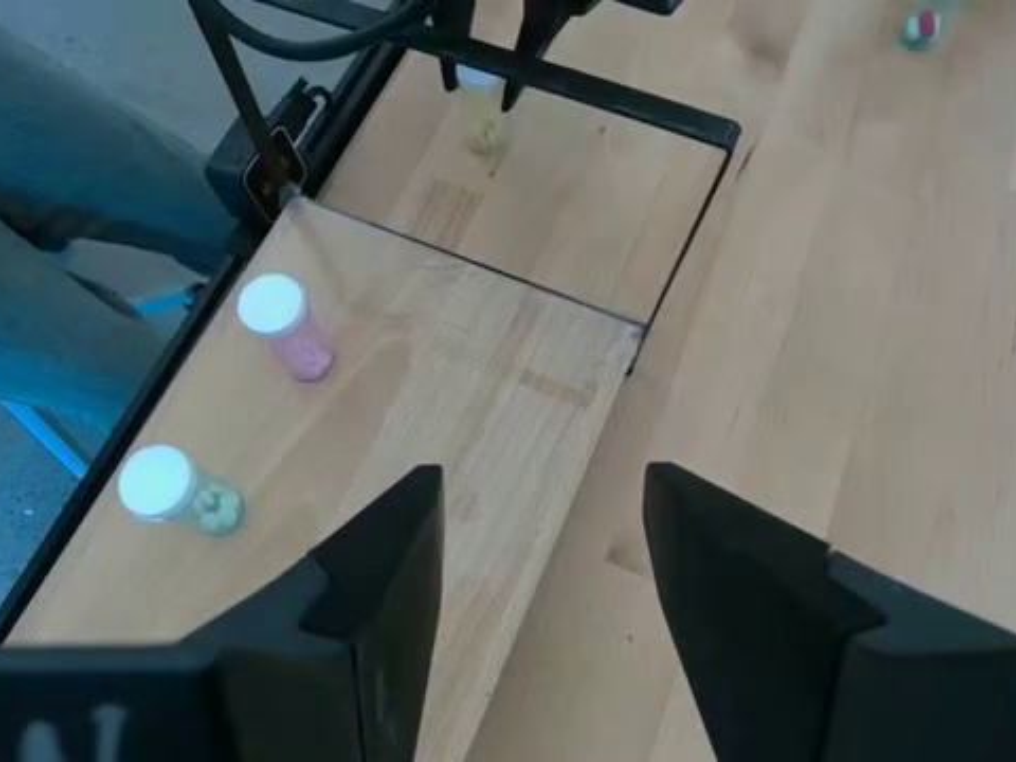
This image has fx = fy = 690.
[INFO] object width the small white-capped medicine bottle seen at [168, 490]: 0.024 meters.
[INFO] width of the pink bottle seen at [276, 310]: 0.021 meters.
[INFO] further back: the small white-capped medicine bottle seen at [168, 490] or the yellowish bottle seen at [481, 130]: The yellowish bottle.
